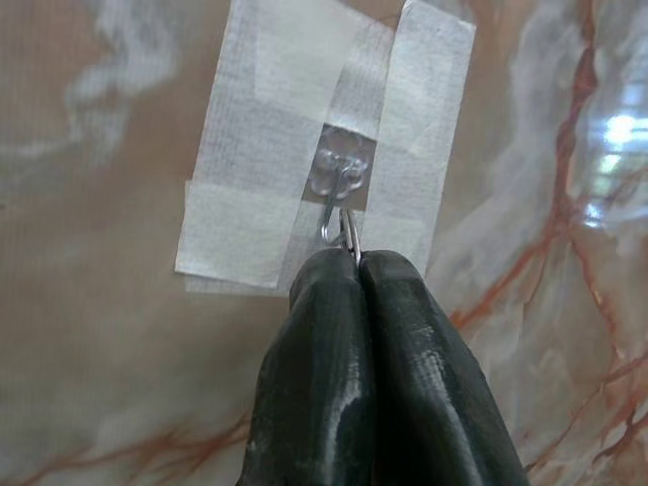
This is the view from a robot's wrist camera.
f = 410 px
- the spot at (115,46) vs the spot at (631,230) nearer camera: the spot at (115,46)
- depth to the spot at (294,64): 109 mm
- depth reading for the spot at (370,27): 116 mm
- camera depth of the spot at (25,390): 105 mm
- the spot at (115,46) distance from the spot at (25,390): 89 mm
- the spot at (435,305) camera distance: 72 mm
